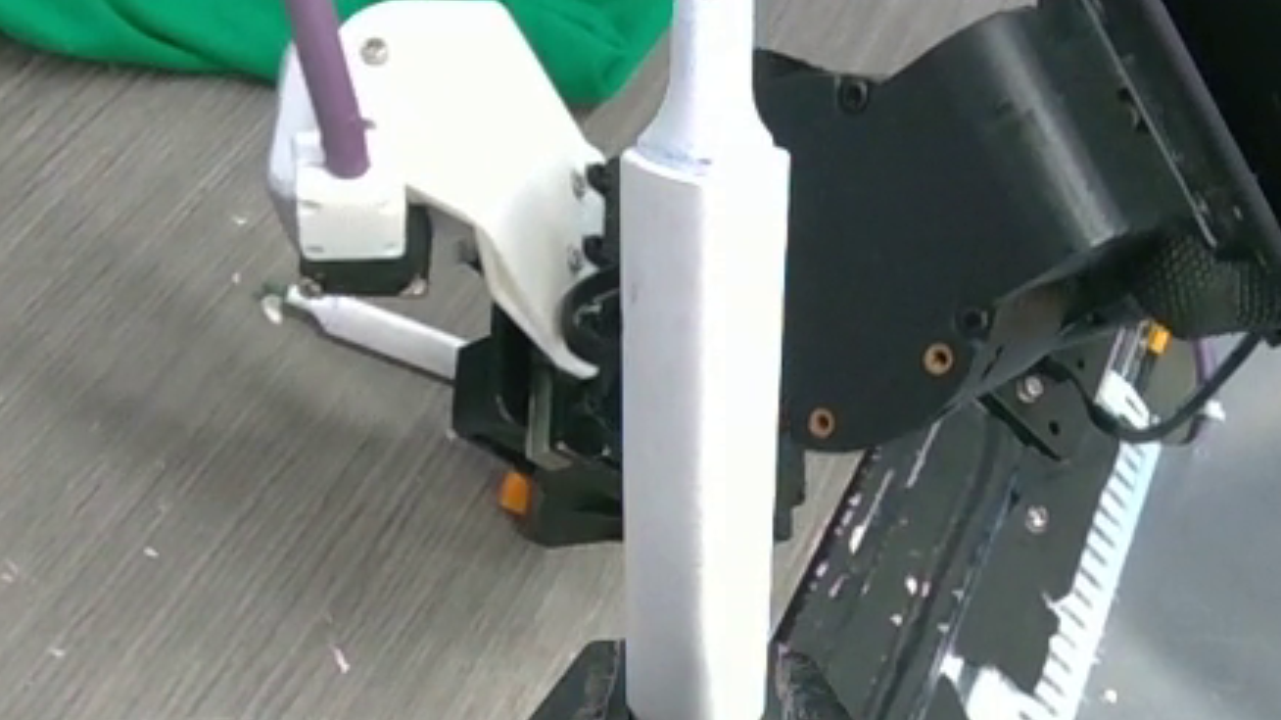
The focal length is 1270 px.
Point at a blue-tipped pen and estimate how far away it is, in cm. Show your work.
Position in the image: (691, 404)
Edges: (624, 449), (777, 449)
Size in the image = 777 - 624 = 153 px
True size: about 1.2 cm
Distance = focal length * true size / size in the image = 1270 * 1.2 / 153 = 10.0 cm
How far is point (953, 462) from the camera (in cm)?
49.9
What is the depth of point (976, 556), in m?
0.491
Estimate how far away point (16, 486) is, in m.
0.320
